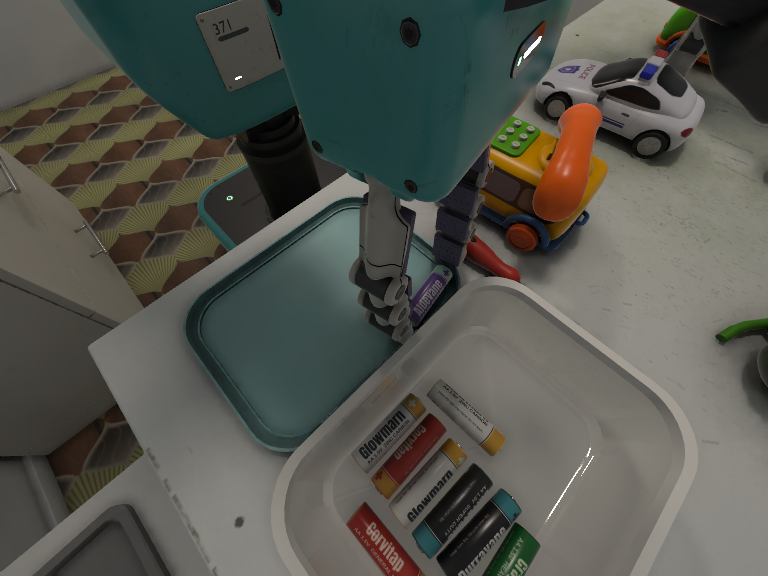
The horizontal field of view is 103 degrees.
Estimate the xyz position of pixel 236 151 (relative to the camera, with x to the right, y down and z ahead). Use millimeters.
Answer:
(-670, -620, 1399)

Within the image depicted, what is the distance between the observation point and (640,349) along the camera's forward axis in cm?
21.4

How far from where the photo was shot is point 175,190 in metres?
1.29

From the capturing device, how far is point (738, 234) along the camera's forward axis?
259 mm

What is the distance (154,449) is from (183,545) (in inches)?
13.55

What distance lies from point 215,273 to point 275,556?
7.45 inches

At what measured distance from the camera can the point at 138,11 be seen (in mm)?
384

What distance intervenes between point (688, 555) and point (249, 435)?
25.2cm

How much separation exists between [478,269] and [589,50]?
37.0 cm

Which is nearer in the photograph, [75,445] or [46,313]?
[46,313]

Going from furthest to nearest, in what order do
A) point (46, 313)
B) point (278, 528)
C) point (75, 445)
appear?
point (75, 445), point (46, 313), point (278, 528)

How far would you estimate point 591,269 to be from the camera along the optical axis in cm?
24.4

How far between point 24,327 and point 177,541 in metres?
0.53

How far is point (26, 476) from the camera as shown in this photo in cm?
78.2

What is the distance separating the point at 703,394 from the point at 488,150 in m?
0.21

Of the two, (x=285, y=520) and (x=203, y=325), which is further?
(x=203, y=325)

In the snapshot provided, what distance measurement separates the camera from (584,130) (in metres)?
0.20

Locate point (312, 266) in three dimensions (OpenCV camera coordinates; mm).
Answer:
(-57, -17, 244)

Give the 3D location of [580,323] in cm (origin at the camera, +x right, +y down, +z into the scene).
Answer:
(14.2, 2.6, 22.3)

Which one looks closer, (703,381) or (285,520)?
(285,520)

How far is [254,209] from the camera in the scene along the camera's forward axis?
933 mm

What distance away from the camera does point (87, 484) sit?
0.82m

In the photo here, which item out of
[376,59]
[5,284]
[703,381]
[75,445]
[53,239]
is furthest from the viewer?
[75,445]
